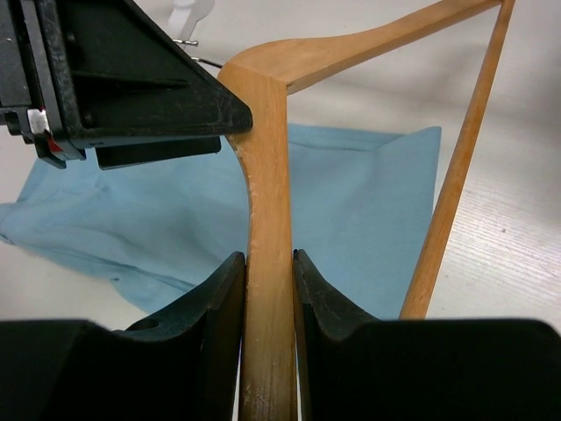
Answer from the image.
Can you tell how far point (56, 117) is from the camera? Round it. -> 5 inches or so.
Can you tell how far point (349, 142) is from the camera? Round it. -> 15 inches or so.
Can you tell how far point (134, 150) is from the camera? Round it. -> 8 inches or so.
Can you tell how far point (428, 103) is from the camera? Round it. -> 14 inches or so.
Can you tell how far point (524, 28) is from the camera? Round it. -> 14 inches or so.
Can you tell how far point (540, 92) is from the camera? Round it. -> 13 inches or so.
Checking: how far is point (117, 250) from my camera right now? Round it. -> I'd estimate 15 inches.
